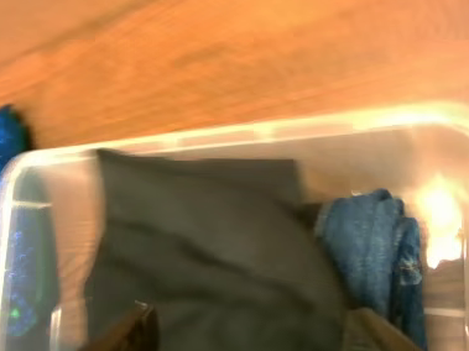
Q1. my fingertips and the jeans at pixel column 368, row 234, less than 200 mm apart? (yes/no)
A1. Yes

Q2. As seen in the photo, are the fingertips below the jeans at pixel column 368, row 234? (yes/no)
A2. Yes

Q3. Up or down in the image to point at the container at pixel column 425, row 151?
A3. Up

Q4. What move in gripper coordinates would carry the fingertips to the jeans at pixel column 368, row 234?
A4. Right 59 mm, down 37 mm, forward 102 mm

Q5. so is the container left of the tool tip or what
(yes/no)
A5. No

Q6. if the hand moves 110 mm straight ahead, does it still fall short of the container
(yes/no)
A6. No

